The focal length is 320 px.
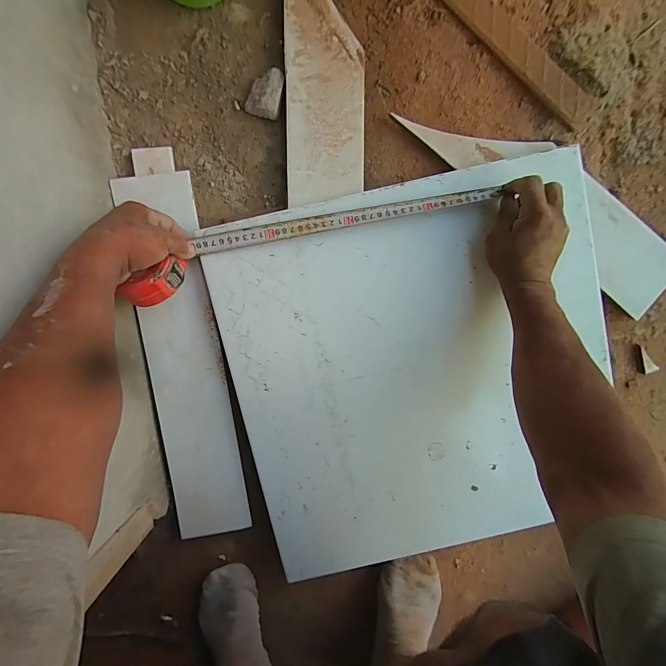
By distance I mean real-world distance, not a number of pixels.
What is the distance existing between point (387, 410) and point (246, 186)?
0.356m

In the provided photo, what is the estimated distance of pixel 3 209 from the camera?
0.878 feet

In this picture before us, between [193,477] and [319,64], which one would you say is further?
[193,477]

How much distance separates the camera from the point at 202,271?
0.409m

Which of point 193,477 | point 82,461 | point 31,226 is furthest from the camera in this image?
point 193,477

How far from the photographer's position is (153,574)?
48.3cm

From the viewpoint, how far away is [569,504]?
25.3 cm

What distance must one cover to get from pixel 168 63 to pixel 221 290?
0.305m

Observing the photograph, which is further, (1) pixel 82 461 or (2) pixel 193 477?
(2) pixel 193 477

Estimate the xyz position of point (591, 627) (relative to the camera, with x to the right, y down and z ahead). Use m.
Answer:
(0.164, 0.187, 0.200)

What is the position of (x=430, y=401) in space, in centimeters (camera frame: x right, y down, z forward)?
(13.1, 9.3, 42.5)

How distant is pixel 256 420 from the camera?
42.1 centimetres

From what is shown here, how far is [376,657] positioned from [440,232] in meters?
0.593

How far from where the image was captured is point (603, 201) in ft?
1.410

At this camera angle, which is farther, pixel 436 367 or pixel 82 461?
pixel 436 367

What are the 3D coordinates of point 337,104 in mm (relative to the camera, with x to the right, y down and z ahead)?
(6, -289, 401)

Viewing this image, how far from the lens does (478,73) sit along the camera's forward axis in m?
0.413

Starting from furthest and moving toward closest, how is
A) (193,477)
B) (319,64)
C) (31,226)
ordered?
1. (193,477)
2. (319,64)
3. (31,226)

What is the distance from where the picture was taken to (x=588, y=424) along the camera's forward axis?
0.881 ft

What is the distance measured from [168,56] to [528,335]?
22.13 inches

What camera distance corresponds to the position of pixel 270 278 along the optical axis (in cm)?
40.3

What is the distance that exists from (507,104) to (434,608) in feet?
2.355

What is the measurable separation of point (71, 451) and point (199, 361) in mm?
233
